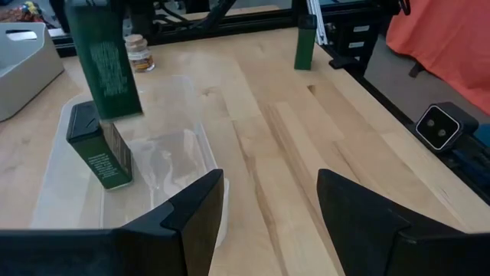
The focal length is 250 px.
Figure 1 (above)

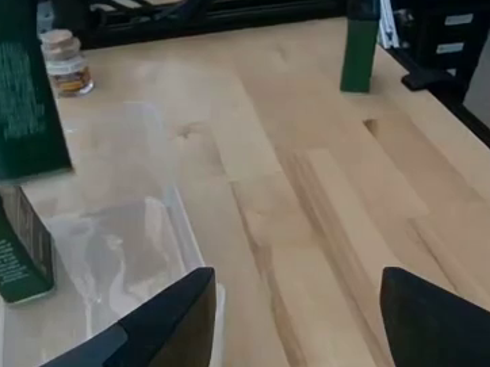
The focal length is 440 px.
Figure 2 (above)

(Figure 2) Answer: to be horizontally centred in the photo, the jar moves right.
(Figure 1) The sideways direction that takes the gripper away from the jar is right.
